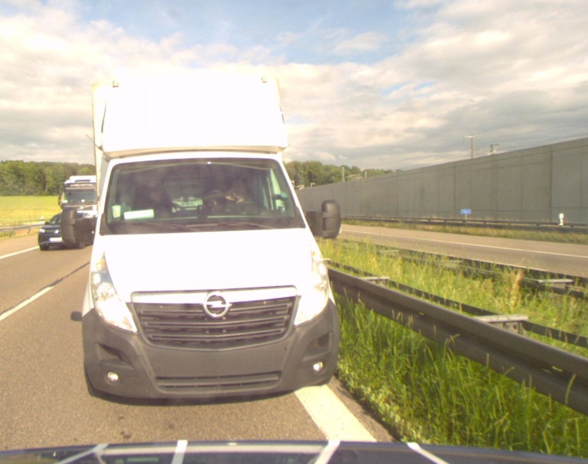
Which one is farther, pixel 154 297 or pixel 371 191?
pixel 371 191

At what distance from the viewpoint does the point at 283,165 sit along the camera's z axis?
4.62 meters

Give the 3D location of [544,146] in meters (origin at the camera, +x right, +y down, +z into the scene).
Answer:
(15.79, -5.82, 34.88)

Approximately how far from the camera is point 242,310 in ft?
9.84

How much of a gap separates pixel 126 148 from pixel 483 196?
40.2 metres

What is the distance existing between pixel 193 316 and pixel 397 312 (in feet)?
6.90

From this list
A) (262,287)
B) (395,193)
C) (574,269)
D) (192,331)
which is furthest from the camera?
(395,193)

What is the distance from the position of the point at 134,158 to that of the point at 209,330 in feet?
6.53

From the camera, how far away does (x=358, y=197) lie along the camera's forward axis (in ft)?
210

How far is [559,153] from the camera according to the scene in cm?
3381

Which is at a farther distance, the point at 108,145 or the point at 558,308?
the point at 558,308

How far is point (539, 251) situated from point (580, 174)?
49.9ft

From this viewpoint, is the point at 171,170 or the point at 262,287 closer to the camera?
the point at 262,287

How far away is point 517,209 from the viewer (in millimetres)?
37446

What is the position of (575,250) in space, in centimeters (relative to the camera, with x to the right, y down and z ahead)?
(1047, 67, 2101)

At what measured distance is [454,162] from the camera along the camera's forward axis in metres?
44.3

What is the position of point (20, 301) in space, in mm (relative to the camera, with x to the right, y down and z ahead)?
(-5249, 1366, 7669)

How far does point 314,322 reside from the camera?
10.7 ft

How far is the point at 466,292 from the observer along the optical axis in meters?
6.97

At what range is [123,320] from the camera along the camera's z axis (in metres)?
2.87

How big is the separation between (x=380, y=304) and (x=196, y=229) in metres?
2.19

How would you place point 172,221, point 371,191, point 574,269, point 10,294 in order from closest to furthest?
point 172,221
point 10,294
point 574,269
point 371,191

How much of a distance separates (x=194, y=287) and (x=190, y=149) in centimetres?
160
